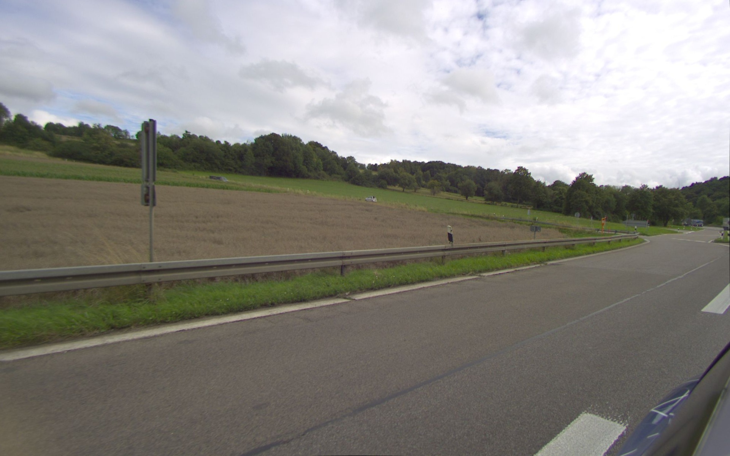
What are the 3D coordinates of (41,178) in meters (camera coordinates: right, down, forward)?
(-45.93, -6.35, 54.46)

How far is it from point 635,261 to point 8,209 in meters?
39.3

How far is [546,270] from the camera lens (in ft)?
38.1

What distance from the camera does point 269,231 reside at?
28304 millimetres

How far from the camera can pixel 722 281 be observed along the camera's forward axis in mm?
10147

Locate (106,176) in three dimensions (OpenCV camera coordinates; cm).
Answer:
(-4307, -769, 6404)

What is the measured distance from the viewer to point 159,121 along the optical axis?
5740 millimetres

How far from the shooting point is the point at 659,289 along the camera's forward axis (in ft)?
29.0

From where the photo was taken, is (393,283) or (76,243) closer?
(393,283)

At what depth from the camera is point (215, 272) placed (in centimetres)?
644

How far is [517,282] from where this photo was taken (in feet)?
30.8

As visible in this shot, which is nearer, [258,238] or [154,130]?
[154,130]

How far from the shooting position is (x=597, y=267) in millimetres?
12791

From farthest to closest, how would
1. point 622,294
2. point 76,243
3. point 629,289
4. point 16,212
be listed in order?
point 16,212 → point 76,243 → point 629,289 → point 622,294

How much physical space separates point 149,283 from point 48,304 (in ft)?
4.04

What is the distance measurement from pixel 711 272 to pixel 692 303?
7.00 metres

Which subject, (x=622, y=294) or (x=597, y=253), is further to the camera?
(x=597, y=253)

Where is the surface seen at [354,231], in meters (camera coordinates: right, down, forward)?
(-0.46, 0.68, 32.55)

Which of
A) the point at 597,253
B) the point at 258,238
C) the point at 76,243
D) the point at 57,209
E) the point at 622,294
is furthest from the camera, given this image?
the point at 57,209

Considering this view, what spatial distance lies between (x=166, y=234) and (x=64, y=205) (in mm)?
15842

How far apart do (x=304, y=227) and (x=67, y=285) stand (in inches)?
1104

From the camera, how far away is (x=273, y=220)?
35.3m

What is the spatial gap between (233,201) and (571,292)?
48.8 m
